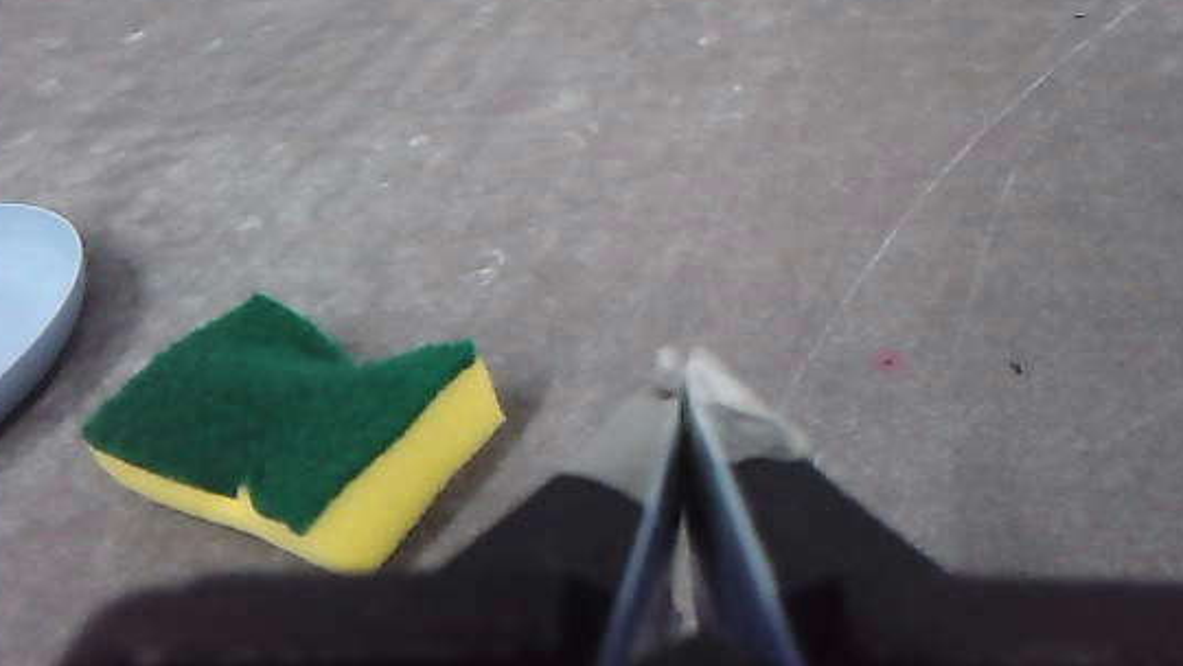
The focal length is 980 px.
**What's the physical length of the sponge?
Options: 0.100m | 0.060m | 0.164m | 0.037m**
0.100m

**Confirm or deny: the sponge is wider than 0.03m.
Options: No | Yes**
Yes

